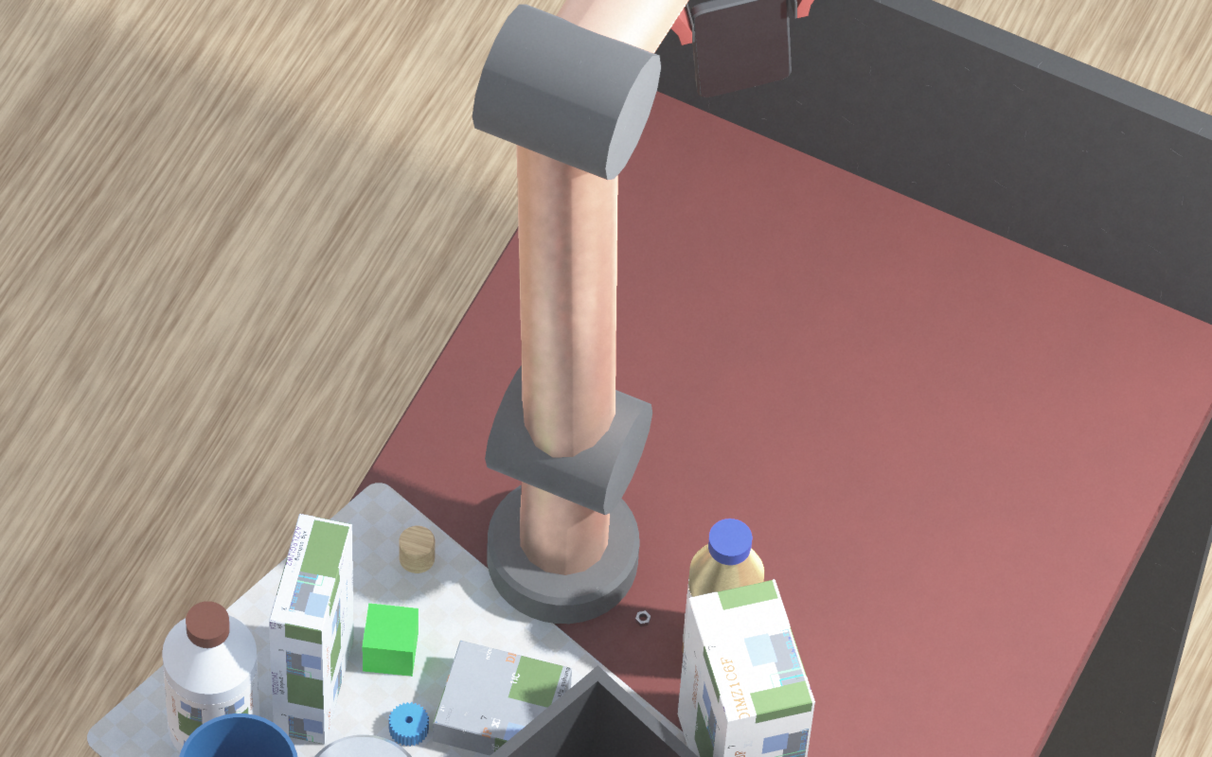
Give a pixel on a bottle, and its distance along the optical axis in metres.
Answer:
(208,670), 3.559 metres

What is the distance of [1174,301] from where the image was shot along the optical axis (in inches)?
152.86

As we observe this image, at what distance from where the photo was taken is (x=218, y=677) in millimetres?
3562

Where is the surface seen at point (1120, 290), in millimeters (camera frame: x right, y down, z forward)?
(389, -67, 3898)

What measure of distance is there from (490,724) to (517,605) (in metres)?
0.110

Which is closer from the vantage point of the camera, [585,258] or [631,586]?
[585,258]

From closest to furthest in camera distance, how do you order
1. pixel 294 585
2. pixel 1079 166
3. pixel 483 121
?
pixel 483 121
pixel 294 585
pixel 1079 166

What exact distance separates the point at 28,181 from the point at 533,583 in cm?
136.2

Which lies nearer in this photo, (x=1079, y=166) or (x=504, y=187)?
(x=1079, y=166)

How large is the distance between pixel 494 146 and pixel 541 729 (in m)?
1.496

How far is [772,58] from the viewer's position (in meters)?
3.688

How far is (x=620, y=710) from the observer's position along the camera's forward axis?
3.566 m

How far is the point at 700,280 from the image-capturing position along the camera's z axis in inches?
153.15

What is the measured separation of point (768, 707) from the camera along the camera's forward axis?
11.494ft

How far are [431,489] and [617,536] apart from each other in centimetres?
15.2

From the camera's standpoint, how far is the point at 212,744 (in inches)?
140.25

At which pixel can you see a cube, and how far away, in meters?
(390, 640), 3.673 meters

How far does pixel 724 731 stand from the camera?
3.517 m

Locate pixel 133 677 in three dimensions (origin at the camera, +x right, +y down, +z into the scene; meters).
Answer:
(-0.425, 0.269, 4.642)
